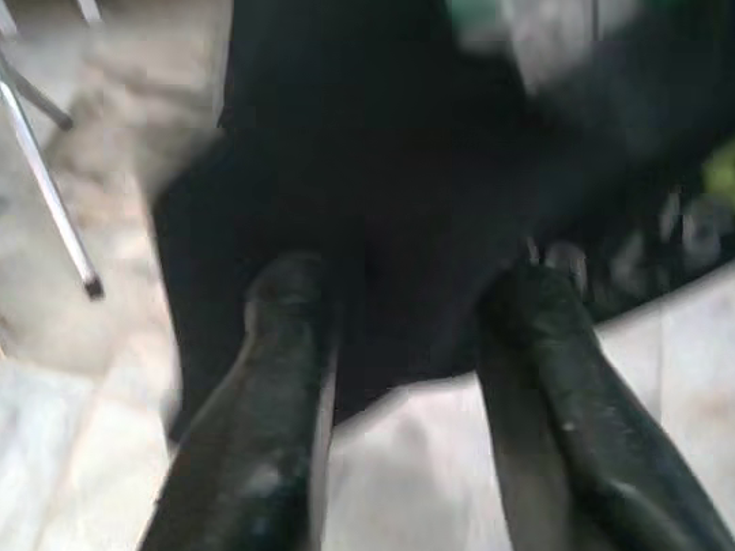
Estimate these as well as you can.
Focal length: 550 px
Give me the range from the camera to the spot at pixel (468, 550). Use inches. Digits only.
28.2
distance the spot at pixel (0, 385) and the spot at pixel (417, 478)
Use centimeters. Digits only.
63.3
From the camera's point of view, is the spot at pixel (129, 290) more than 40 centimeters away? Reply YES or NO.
YES
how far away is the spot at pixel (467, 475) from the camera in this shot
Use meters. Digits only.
0.774
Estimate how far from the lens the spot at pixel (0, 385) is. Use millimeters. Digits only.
806
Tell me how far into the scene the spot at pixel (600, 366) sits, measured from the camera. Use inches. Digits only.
2.7
